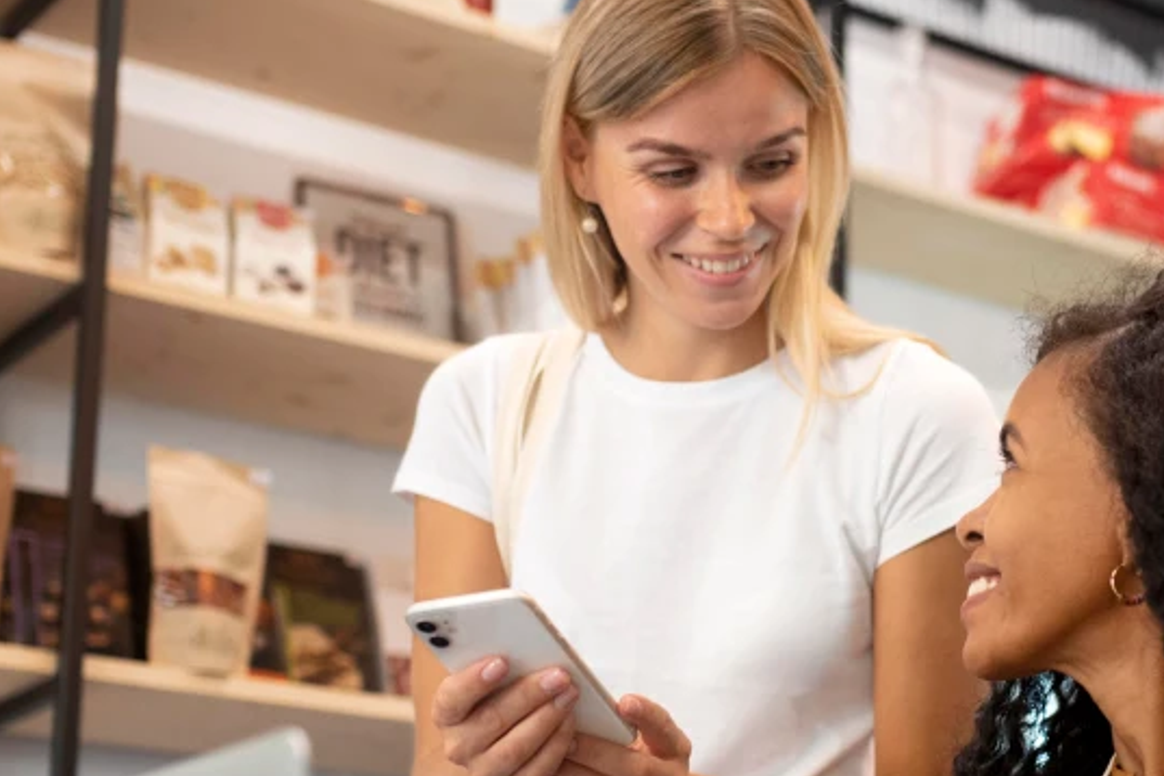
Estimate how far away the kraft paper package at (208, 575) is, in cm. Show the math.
Opposite edges: (204, 453), (204, 675)
True size ≈ 26.4 cm
Size in pixels = 675 - 453 = 222 px
Focal length ≈ 2260 px
Distance = focal length · true size / size in pixels = 2260 · 26.4 / 222 = 268.8 cm
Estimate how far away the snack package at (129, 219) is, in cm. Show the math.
Opposite edges: (130, 166), (127, 273)
True size ≈ 13.4 cm
Size in pixels = √((130 - 127)² + (273 - 166)²) = 107 px
Distance = focal length · true size / size in pixels = 2260 · 13.4 / 107 = 283.0 cm
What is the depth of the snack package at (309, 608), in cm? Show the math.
Opposite edges: (318, 549), (318, 686)
True size ≈ 17.7 cm
Size in pixels = 686 - 549 = 137 px
Distance = focal length · true size / size in pixels = 2260 · 17.7 / 137 = 292.0 cm
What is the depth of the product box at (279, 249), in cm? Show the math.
Opposite edges: (275, 201), (275, 308)
True size ≈ 13.6 cm
Size in pixels = 308 - 201 = 107 px
Distance = focal length · true size / size in pixels = 2260 · 13.6 / 107 = 287.3 cm
